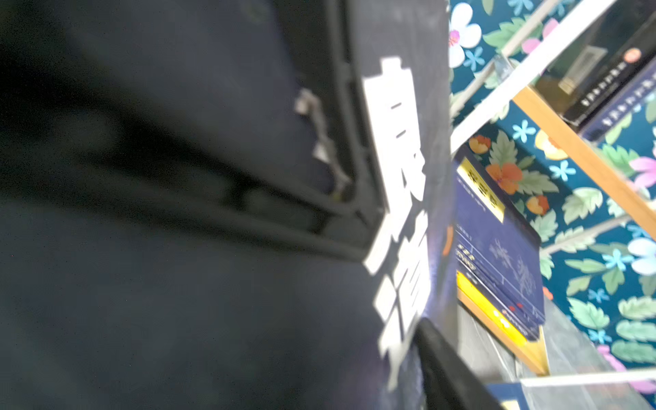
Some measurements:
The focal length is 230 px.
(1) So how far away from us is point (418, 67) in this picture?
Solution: 7.5 cm.
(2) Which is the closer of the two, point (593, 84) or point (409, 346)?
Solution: Point (409, 346).
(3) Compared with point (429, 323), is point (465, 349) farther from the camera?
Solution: Yes.
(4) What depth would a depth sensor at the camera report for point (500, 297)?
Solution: 26.6 cm.
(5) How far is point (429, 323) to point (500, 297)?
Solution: 24.1 cm.
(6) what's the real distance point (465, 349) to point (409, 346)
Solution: 27.1 cm.
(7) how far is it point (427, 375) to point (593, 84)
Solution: 20.7 cm.
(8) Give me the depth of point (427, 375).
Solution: 7.3 cm.
